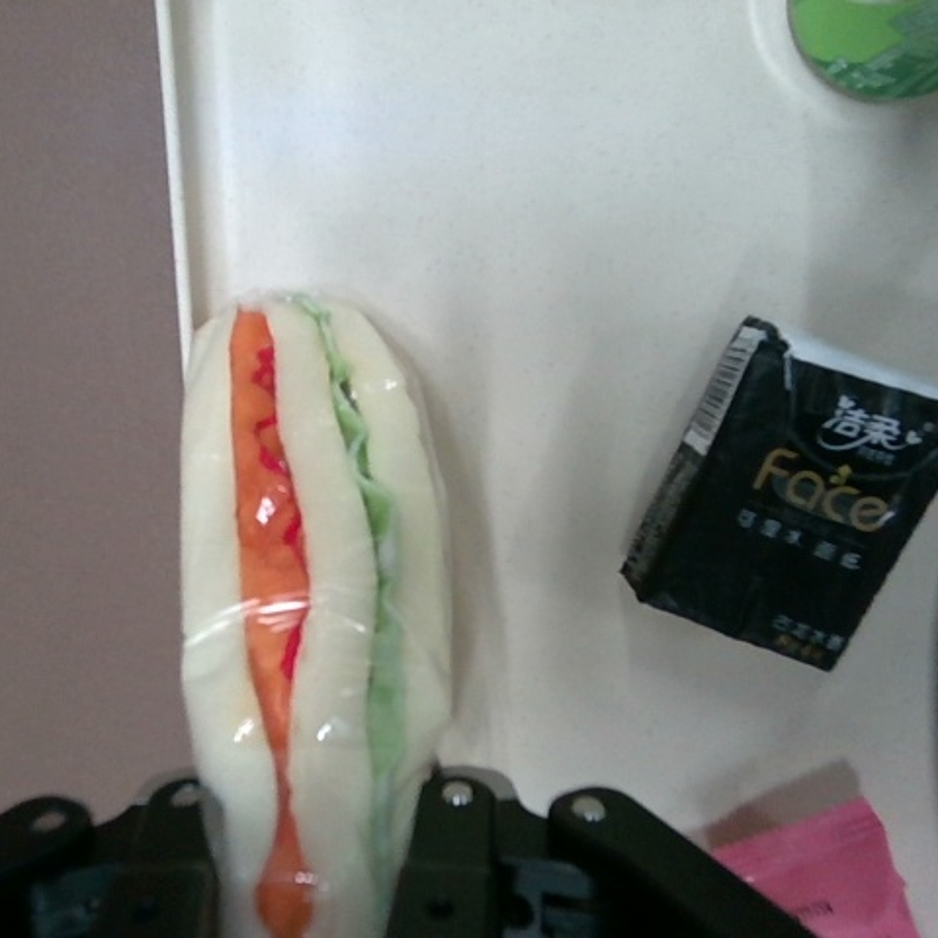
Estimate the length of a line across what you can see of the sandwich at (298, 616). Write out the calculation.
Actual size ~ 4.6 cm
Edge pixels: (183, 618), (451, 614)
Apparent size = sqrt((451 - 183)**2 + (618 - 614)**2) = 268 px
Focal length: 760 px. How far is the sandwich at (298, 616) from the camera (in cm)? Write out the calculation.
Distance from the camera = focal length * actual size / apparent size = 760 * 4.6 / 268 = 13.0 cm
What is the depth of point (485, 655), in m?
0.22
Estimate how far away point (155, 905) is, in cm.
7.9
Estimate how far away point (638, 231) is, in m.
0.19
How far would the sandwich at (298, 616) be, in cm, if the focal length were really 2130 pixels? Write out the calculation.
Distance from the camera = focal length * actual size / apparent size = 2130 * 4.6 / 268 = 36.6 cm
